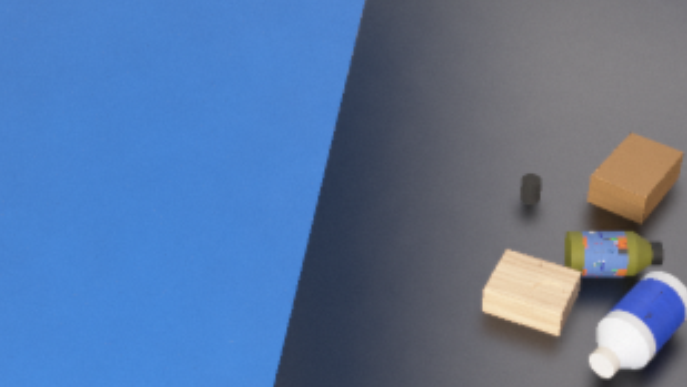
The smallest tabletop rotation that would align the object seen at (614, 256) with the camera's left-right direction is 3 degrees.
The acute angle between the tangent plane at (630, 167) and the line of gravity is 90 degrees.
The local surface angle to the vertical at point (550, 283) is 84 degrees.
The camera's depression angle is 39 degrees.
